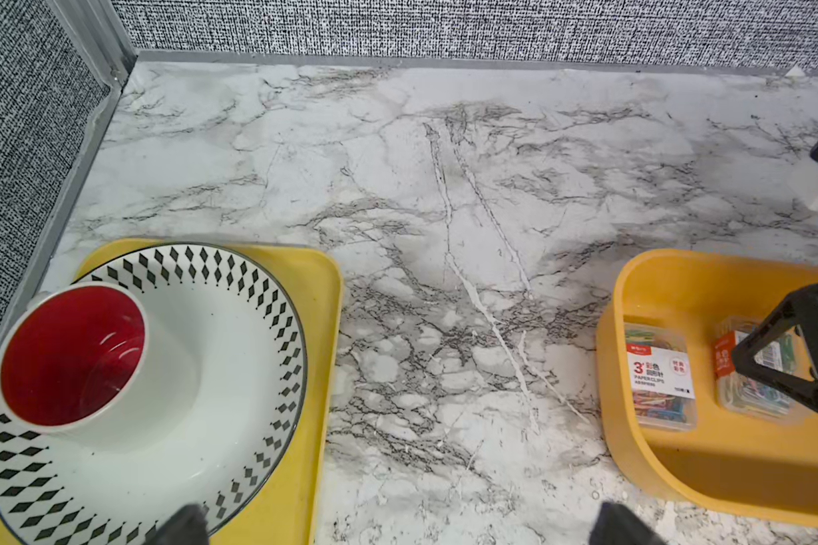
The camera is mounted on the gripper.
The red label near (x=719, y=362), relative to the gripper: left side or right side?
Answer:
right
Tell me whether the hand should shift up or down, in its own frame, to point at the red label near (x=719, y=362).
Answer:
down
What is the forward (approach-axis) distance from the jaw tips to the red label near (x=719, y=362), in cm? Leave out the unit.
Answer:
20.8
